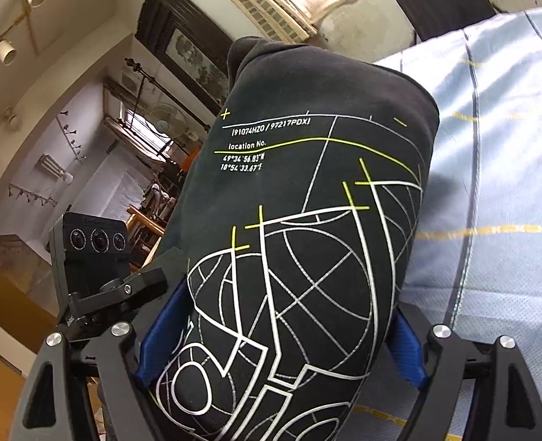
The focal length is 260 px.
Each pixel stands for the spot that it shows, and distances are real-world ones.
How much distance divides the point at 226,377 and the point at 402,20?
1.441 m

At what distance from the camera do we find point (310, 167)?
94 mm

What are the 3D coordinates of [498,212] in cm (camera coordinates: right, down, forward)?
(18.7, -0.4, 14.9)

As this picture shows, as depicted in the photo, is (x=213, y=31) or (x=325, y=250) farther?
(x=213, y=31)

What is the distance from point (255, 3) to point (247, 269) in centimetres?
146.1

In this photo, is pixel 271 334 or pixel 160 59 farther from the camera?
pixel 160 59

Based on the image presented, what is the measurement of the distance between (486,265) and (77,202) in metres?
5.613

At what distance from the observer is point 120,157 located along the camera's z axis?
4464 millimetres

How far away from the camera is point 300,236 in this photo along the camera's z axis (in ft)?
0.281

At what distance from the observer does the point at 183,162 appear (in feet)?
11.805

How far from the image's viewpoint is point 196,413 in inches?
2.84

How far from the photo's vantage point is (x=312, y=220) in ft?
0.284

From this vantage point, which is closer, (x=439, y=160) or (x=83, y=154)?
(x=439, y=160)

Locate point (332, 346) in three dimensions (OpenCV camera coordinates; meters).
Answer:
(0.019, 0.041, 0.074)

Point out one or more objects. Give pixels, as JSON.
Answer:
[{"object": "light-blue striped sheet", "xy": [525, 196]}]

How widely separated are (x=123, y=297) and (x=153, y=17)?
2092 millimetres

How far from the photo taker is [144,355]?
71 millimetres

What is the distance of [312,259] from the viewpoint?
0.269ft
